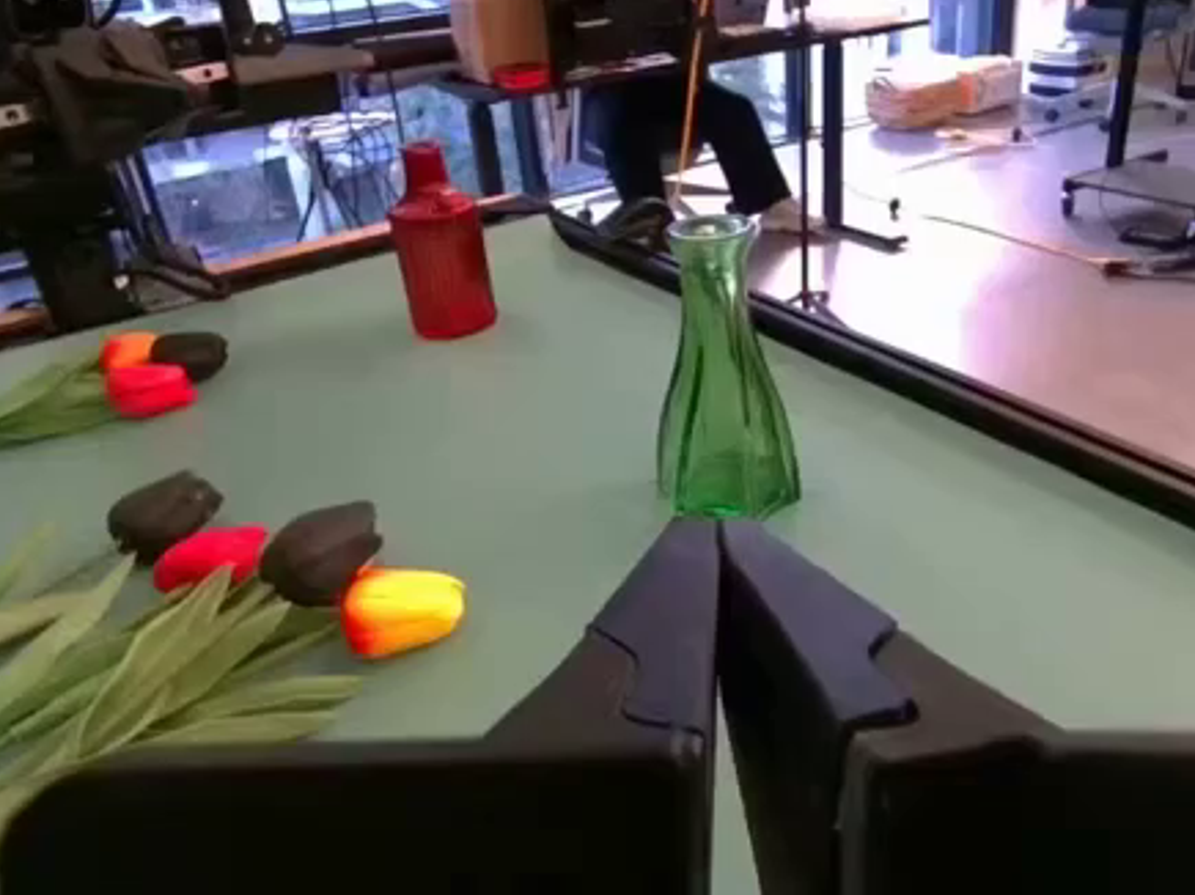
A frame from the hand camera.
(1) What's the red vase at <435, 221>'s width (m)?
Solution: 0.055 meters.
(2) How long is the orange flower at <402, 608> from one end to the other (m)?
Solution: 0.043 meters.
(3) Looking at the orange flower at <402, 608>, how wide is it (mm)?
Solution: 29 millimeters.
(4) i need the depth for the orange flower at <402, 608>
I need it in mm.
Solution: 325 millimeters.
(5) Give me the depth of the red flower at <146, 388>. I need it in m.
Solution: 0.532 meters.
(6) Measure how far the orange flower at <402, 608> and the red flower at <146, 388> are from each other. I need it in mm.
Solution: 307 millimeters.
